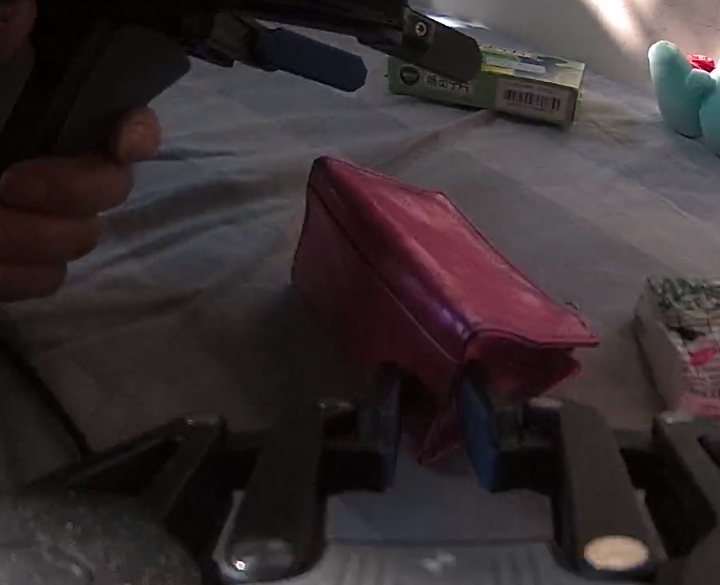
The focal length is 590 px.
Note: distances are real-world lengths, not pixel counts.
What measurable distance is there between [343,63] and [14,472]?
21.3 centimetres

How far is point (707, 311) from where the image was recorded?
187 mm

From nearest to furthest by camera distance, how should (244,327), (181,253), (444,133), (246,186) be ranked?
(244,327) → (181,253) → (246,186) → (444,133)

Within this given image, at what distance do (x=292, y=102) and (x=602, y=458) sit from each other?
1.066 feet

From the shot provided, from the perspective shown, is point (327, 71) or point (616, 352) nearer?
point (616, 352)

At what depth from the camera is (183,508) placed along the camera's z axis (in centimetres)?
7.3

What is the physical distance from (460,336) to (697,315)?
0.12m

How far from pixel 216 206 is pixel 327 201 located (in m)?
0.12

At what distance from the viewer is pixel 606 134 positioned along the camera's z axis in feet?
1.16

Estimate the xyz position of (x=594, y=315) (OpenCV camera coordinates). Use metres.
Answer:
(0.090, 0.010, 0.220)

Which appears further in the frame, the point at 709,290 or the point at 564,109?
the point at 564,109

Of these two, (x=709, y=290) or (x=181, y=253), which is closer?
(x=709, y=290)

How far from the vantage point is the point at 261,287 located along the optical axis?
22.9cm

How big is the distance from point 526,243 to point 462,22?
384 millimetres

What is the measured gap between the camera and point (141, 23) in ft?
0.51

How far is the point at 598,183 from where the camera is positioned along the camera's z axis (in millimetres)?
300

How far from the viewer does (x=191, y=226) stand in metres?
0.26

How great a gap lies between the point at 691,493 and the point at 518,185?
243mm

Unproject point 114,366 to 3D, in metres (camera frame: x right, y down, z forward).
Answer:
(-0.087, 0.027, 0.198)

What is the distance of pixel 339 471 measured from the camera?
90mm

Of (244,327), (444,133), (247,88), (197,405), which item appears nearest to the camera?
(197,405)

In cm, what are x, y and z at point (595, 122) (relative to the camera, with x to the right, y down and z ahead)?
(15.7, -11.3, 36.8)

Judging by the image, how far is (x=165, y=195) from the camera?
0.27 m
